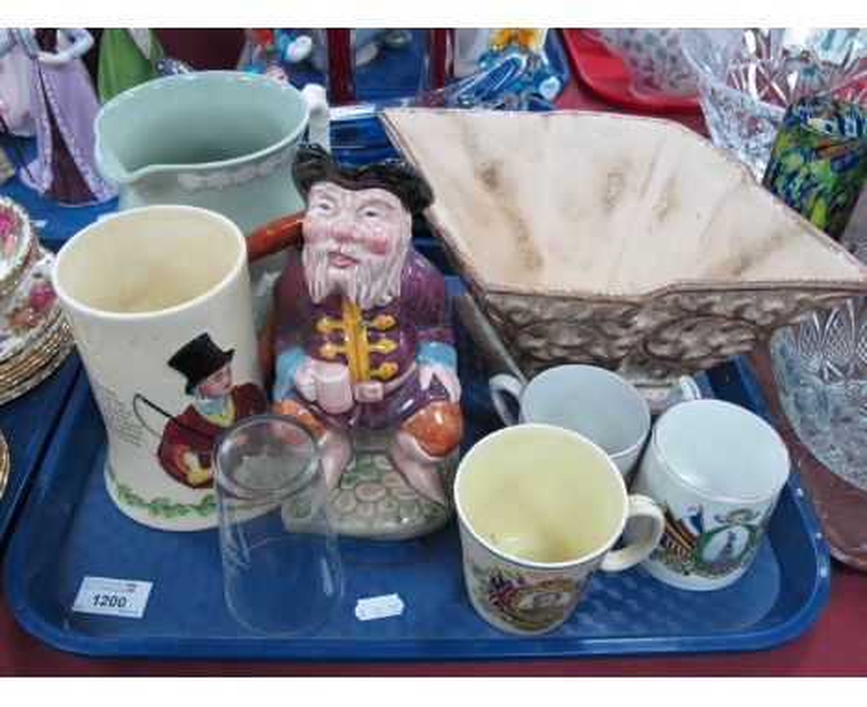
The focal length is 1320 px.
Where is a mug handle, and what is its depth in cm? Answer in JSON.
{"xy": [641, 543], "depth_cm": 70.5}
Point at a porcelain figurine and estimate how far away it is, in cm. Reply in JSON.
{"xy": [367, 339], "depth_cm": 70.6}
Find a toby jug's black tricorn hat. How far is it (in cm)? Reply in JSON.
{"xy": [362, 176], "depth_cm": 67.4}
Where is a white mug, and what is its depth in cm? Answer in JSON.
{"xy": [163, 350], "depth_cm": 66.4}
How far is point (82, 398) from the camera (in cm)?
81.3
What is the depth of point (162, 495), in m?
0.741
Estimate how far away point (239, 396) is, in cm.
72.5
